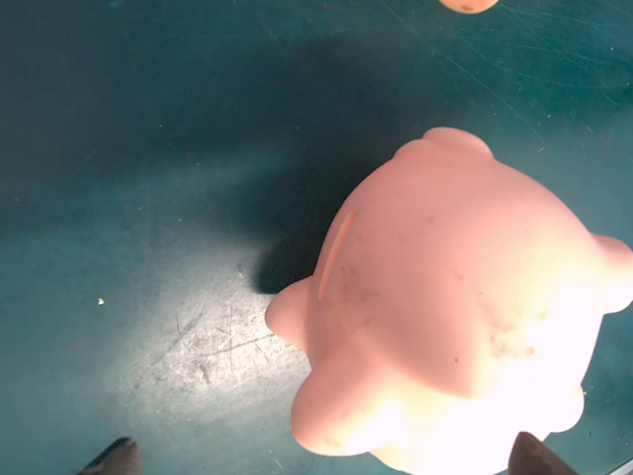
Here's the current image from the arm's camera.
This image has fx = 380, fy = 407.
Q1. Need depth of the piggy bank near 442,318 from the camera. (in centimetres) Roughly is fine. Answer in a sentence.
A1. The depth of the piggy bank near 442,318 is 10 cm.

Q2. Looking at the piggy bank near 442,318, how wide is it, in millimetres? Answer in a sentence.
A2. The piggy bank near 442,318 is approximately 97 mm in width.

